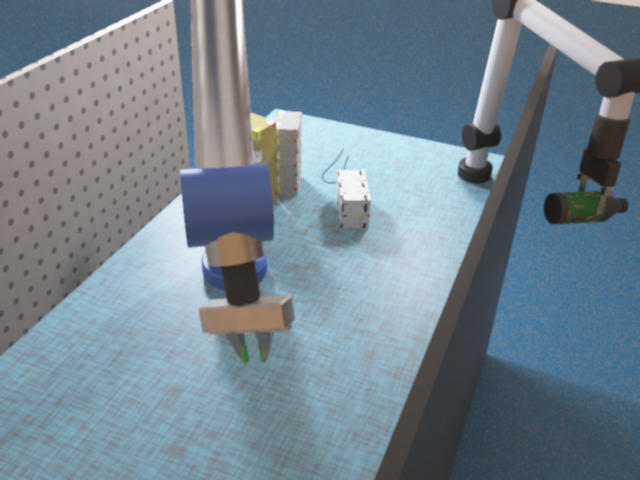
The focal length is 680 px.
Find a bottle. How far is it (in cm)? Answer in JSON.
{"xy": [580, 207], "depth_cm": 127.9}
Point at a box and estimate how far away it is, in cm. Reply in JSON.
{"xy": [353, 199], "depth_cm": 145.4}
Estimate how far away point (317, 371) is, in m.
1.148
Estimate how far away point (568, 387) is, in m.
2.082
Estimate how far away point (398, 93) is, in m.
3.844
